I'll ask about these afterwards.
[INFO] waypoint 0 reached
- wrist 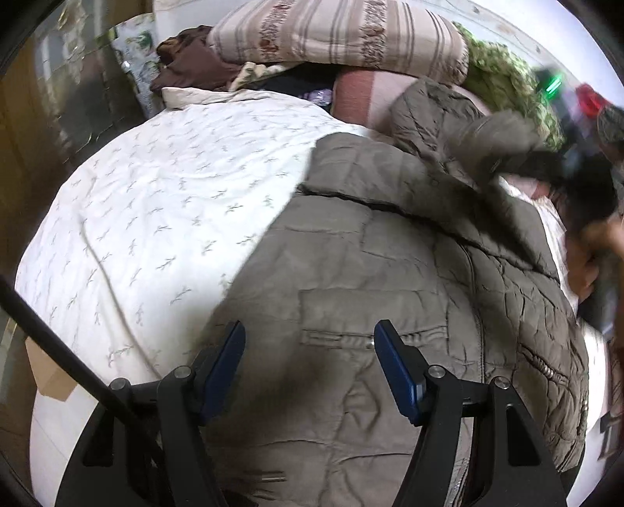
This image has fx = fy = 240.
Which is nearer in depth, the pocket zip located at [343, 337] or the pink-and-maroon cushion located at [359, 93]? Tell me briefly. The pocket zip is nearer.
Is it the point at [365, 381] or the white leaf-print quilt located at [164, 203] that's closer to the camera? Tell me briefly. Looks like the point at [365, 381].
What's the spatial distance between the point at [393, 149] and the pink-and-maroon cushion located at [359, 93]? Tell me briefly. Roughly 31.7 cm in a straight line.
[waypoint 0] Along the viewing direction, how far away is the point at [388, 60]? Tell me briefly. About 45.1 cm.
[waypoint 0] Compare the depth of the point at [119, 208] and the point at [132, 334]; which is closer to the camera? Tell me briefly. The nearer one is the point at [132, 334].
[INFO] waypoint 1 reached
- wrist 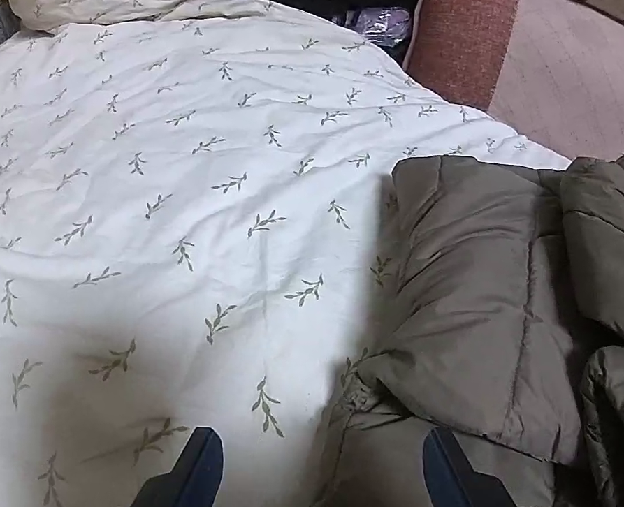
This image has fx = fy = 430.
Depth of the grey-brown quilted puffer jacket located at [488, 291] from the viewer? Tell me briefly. Around 18.5 cm.
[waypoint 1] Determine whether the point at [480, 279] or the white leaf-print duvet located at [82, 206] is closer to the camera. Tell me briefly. I'd say the point at [480, 279].
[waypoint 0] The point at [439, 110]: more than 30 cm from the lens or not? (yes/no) Yes
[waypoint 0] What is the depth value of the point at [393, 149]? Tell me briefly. It's roughly 36.5 cm from the lens.
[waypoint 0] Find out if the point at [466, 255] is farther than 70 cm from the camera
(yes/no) No
